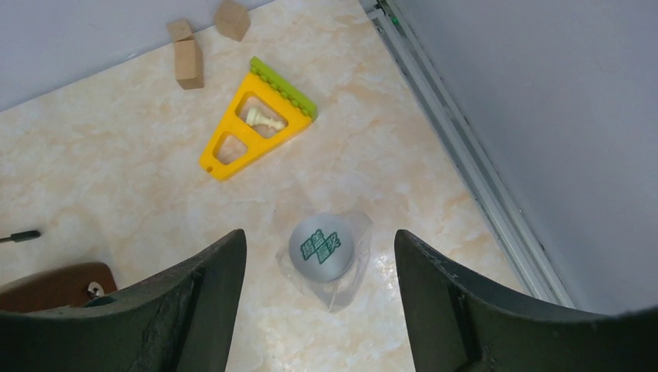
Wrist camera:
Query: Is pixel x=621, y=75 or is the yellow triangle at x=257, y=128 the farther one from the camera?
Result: yellow triangle at x=257, y=128
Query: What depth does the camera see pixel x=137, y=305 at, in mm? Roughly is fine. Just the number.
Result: 68
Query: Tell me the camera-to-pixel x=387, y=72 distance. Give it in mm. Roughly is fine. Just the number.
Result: 419
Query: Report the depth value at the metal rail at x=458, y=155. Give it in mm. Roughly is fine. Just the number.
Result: 408
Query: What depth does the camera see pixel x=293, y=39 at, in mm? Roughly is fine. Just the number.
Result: 426
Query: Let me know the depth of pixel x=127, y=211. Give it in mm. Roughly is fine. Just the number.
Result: 381
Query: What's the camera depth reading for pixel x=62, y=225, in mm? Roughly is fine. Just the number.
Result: 377
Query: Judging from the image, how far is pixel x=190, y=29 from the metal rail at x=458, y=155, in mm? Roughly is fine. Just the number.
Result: 360
